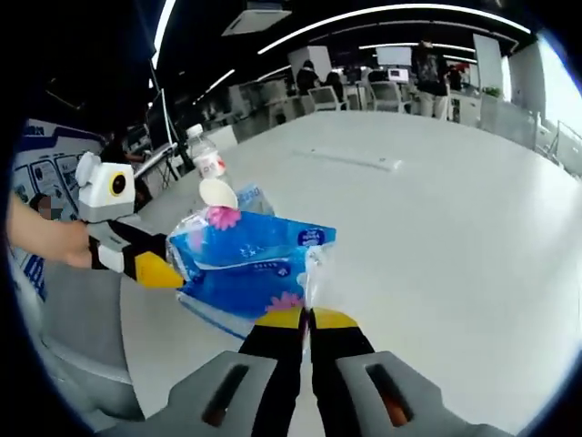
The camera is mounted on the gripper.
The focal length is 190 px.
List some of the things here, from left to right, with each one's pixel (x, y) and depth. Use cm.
- computer monitor: [158, 123]; 55.4 cm
- clear plastic bottle: [205, 155]; 32.1 cm
- white office chair: [325, 98]; 254.5 cm
- white office chair: [386, 96]; 200.3 cm
- computer monitor: [395, 75]; 219.6 cm

